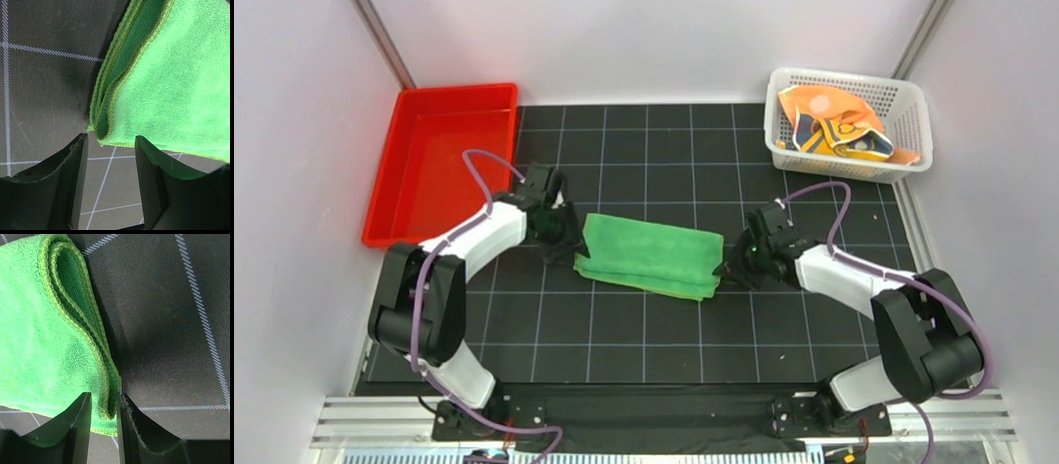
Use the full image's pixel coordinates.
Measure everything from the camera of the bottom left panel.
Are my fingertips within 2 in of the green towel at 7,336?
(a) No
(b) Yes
(a) No
